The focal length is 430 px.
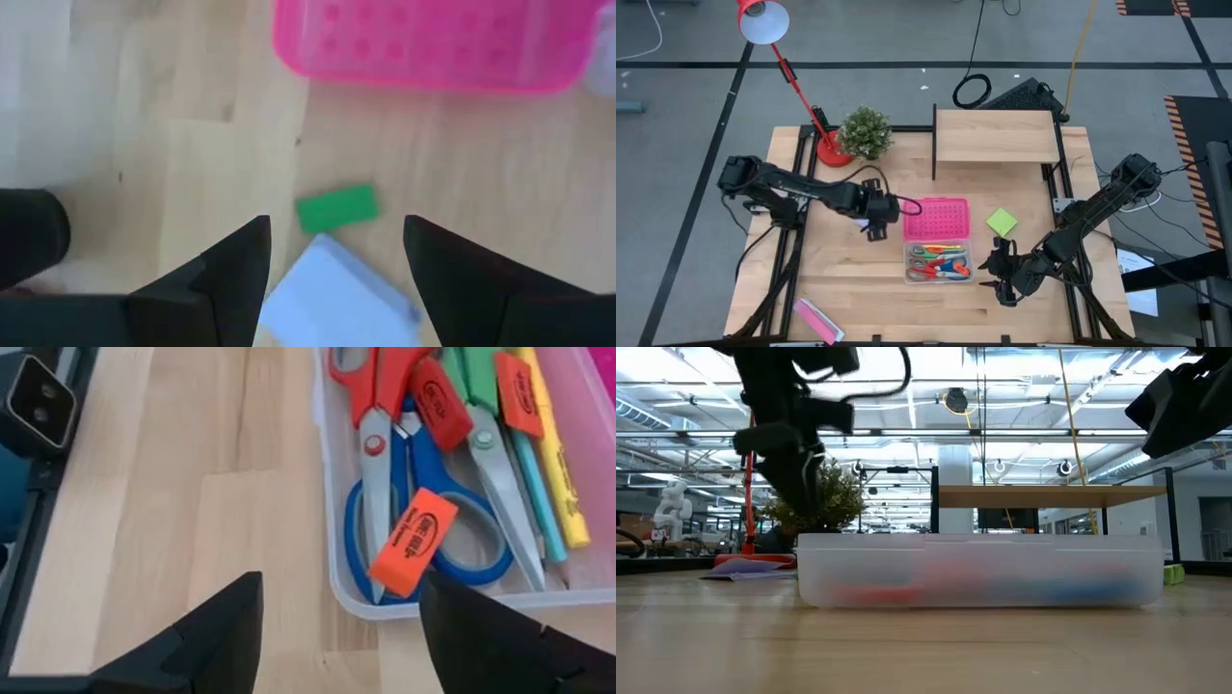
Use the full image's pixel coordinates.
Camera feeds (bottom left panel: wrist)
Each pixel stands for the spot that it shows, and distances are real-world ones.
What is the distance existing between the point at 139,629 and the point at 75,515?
0.276ft

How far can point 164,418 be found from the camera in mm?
271

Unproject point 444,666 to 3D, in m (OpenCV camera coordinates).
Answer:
(0.029, 0.031, 0.093)

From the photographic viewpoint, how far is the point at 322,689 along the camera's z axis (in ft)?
0.63

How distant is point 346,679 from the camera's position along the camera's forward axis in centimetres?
19.3

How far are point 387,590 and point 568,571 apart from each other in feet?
0.27

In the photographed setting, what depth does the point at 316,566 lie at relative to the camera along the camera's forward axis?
216 mm

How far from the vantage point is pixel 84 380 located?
0.29 m

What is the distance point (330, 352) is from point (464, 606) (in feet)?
0.70

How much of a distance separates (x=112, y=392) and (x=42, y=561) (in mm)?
120

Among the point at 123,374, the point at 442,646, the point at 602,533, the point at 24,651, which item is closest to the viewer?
the point at 442,646

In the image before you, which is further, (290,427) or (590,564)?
(290,427)

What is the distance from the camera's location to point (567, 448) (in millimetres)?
215

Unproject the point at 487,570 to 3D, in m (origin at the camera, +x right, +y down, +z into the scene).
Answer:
(0.078, 0.022, 0.191)

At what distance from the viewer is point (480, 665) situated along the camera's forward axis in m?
0.08

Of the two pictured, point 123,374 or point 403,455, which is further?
point 123,374

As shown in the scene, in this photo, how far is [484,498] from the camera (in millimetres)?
217

